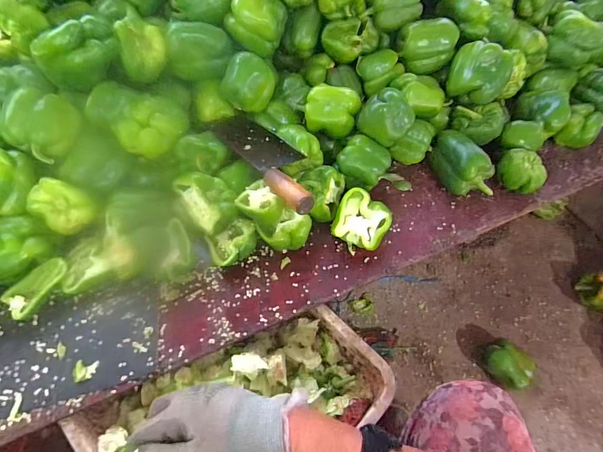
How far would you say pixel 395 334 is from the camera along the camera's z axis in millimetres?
825

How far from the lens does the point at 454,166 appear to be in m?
0.632

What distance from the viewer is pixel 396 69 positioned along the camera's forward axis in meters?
0.666

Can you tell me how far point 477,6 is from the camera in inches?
25.59

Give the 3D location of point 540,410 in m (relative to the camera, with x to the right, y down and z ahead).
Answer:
(0.500, 0.386, 0.721)

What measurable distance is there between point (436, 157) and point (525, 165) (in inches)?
6.34

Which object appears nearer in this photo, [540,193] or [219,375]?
[219,375]

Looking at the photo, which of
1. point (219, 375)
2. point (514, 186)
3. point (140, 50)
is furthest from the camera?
point (514, 186)

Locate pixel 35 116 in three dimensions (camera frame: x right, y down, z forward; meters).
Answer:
(-0.379, -0.156, 0.527)

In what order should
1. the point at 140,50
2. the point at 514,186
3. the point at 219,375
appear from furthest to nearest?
the point at 514,186
the point at 140,50
the point at 219,375

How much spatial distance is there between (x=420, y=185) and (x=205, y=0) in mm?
509

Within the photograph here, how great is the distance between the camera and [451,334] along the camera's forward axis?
2.706 ft

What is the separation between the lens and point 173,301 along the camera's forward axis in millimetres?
552

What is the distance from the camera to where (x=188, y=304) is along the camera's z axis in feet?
1.805

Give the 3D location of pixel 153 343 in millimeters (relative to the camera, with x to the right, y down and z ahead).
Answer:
(-209, 167, 514)

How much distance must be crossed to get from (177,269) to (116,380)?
0.164 meters

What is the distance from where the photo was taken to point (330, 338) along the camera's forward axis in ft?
1.892

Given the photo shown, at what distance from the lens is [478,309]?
86.6 centimetres

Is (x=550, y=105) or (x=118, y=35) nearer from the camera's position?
(x=118, y=35)

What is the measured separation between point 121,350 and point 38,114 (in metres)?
0.358

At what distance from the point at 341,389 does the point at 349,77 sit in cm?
57.4

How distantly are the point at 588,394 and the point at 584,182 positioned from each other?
1.503ft

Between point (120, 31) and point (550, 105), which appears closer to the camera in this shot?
point (120, 31)
